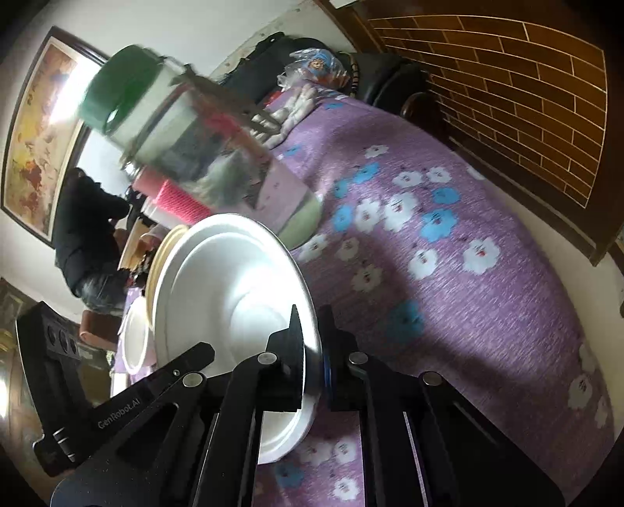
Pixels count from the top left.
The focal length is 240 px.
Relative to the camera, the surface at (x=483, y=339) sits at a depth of 86 mm.
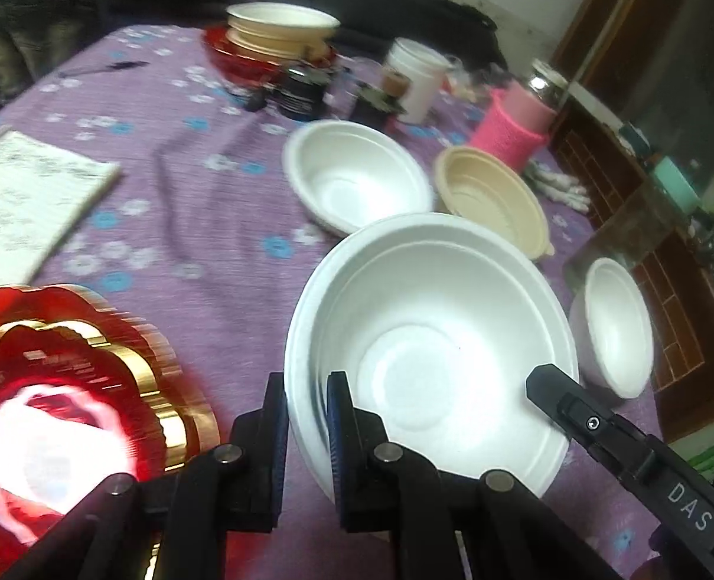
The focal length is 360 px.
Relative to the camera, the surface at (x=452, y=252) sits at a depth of 164 mm.
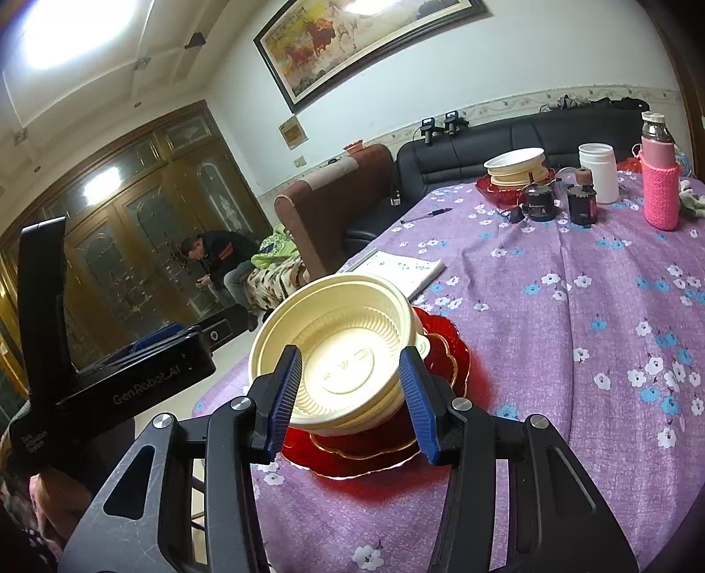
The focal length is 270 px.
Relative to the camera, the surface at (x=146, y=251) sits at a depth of 2311 mm.
